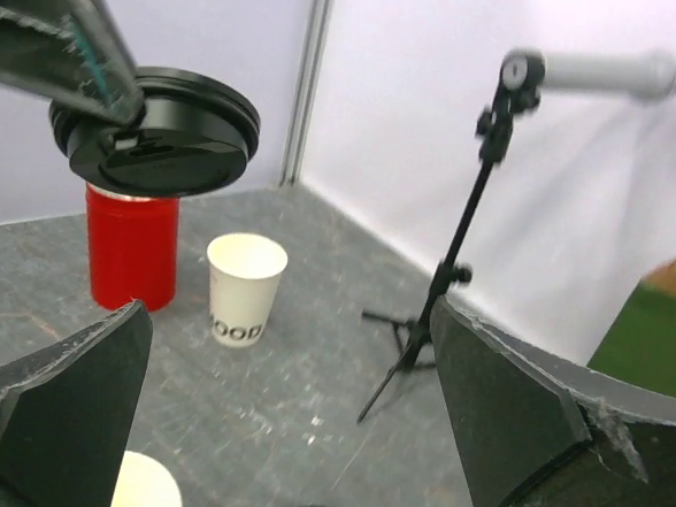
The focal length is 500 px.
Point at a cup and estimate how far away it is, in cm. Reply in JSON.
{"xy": [248, 259], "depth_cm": 55.5}
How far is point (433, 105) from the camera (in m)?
0.779
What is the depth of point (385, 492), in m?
0.453
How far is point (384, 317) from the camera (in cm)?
64.3
